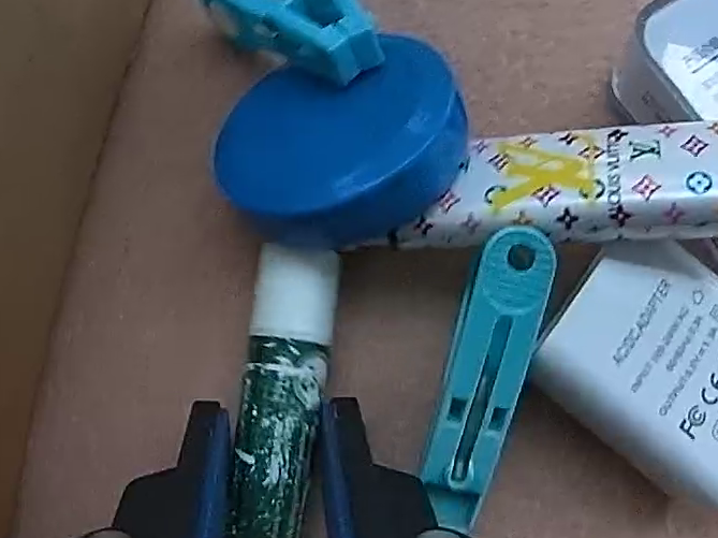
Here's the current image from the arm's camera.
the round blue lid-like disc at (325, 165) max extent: 4.7 centimetres.
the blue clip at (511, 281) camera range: 10.2 centimetres.
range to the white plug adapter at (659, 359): 9.6 centimetres.
